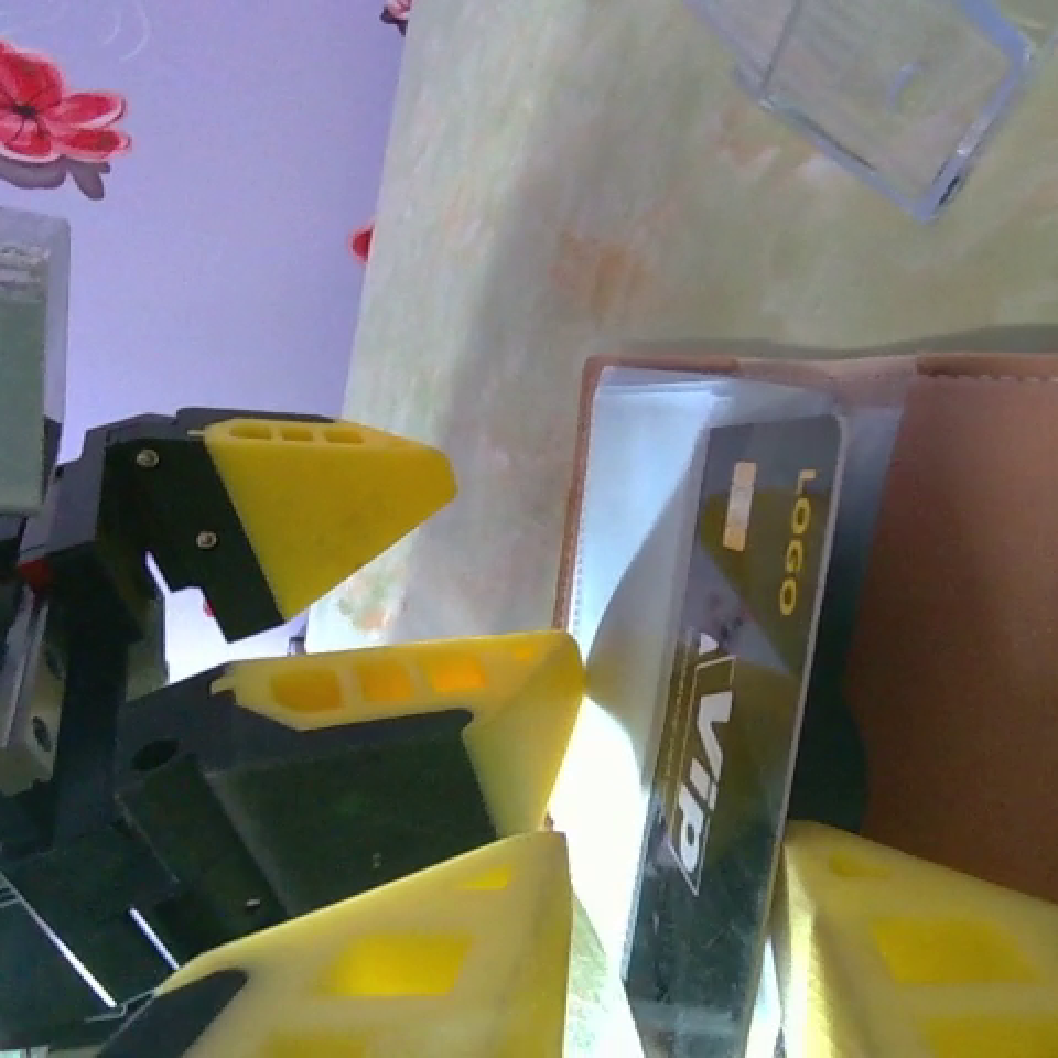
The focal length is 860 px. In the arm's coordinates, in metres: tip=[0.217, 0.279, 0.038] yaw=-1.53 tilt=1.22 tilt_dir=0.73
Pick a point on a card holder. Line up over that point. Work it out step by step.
Card holder: pixel (1045, 664)
Where the gripper would land: (721, 865)
Gap right in the picture ≈ 0.030 m
Gap up in the picture ≈ 0.019 m
Picture right, in the arm's axes = (cos(yaw), sin(yaw)) = (cos(-1.53), sin(-1.53)) = (0.041, -0.999)
Picture up, in the arm's axes = (-sin(yaw), cos(yaw)) = (0.999, 0.041)
Move = gap right × picture right + gap up × picture up = 0.030 × (0.041, -0.999) + 0.019 × (0.999, 0.041) = (0.020, -0.029) m
New position = tip + move = (0.217, 0.279) + (0.020, -0.029) = (0.237, 0.250) m
Distance to move = √(0.020² + (-0.029)²) = 0.035 m
Lined up before the move (within 0.02 m)? 0.035 ≥ 0.02, so no
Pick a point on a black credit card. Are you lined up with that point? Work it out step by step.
Black credit card: pixel (737, 664)
Where the gripper would land: (721, 865)
Gap right in the picture ≈ 0.008 m
Gap up in the picture ≈ 0.021 m
Picture right, in the arm's axes = (cos(yaw), sin(yaw)) = (cos(-1.53), sin(-1.53)) = (0.041, -0.999)
Picture up, in the arm's axes = (-sin(yaw), cos(yaw)) = (0.999, 0.041)
Move = gap right × picture right + gap up × picture up = 0.008 × (0.041, -0.999) + 0.021 × (0.999, 0.041) = (0.021, -0.007) m
New position = tip + move = (0.217, 0.279) + (0.021, -0.007) = (0.238, 0.272) m
Distance to move = √(0.021² + (-0.007)²) = 0.022 m
Lined up (within 0.02 m)? 0.022 ≥ 0.02, so no
